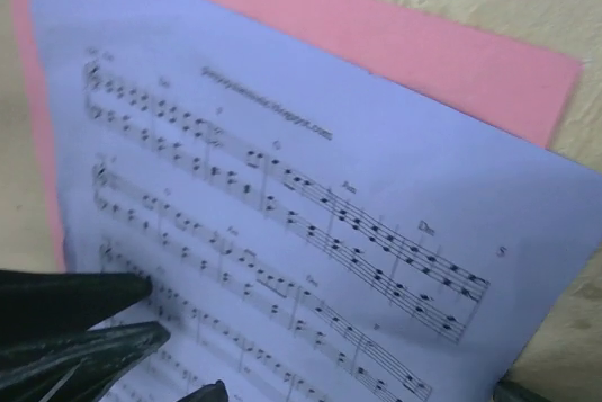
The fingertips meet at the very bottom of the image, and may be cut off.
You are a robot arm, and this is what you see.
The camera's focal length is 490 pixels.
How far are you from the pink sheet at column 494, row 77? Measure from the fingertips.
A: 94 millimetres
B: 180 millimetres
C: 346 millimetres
A
